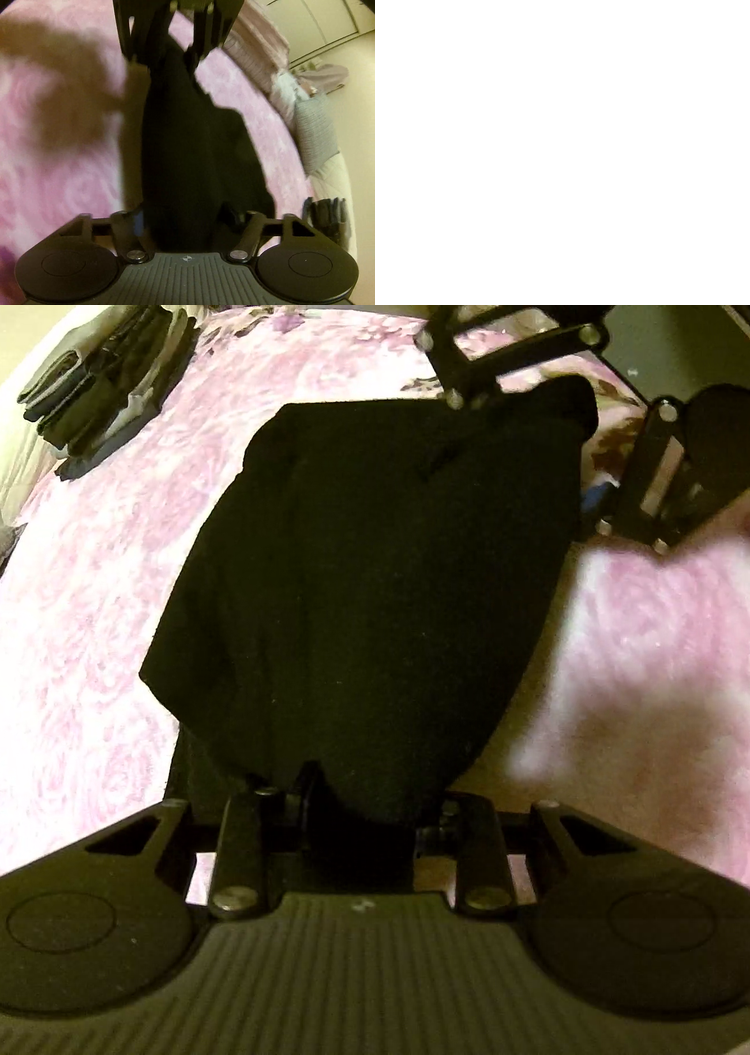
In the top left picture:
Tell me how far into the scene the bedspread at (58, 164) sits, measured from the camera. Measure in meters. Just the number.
0.140
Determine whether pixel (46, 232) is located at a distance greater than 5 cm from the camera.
yes
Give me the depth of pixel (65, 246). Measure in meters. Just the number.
0.055
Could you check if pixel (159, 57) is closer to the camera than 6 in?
yes
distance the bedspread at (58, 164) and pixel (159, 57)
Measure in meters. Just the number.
0.136
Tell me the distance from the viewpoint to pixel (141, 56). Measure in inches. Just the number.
3.0
